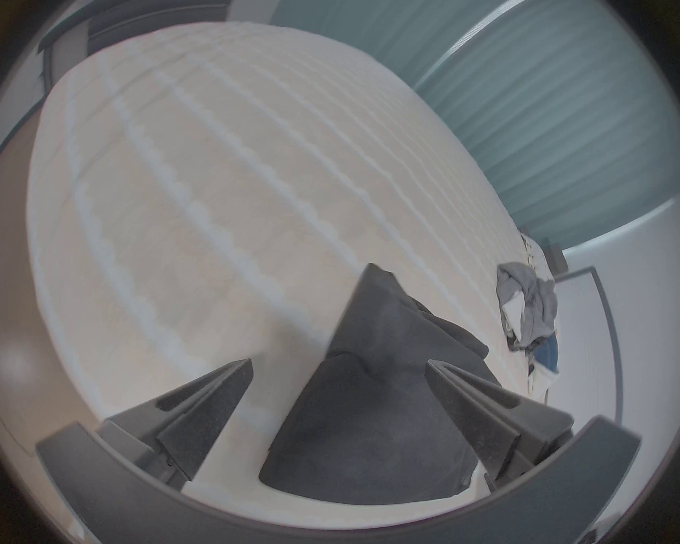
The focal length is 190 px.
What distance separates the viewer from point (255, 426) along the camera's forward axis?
0.10 meters

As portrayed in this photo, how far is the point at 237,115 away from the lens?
6.58 inches

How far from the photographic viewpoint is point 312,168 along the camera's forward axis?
196 millimetres

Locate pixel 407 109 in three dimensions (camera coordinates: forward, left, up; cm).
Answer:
(48.9, -22.9, 54.4)

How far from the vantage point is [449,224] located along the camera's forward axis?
1.062 feet

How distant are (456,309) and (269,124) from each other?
36.0cm

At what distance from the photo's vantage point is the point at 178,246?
111 millimetres

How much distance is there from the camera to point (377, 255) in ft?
0.67

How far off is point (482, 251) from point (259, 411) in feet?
1.65

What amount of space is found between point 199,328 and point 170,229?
0.08m

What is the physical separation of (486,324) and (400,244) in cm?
25.6

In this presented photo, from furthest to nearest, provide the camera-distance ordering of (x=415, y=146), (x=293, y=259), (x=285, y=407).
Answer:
(x=415, y=146), (x=293, y=259), (x=285, y=407)

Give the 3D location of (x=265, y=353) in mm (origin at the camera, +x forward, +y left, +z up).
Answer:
(123, 53, -59)

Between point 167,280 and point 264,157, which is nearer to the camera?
point 167,280

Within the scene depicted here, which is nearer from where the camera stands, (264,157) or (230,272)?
(230,272)

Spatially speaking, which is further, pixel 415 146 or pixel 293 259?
pixel 415 146

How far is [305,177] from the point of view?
187 millimetres

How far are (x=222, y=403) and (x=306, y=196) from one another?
0.583 feet

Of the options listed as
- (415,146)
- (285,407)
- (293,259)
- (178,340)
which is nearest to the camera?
(178,340)

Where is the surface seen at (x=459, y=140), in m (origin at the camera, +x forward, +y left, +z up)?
(1.027, -0.852, 0.932)

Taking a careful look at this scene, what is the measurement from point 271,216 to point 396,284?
139 mm

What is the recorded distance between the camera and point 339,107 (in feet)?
0.89

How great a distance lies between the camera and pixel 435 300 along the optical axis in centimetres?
23.3
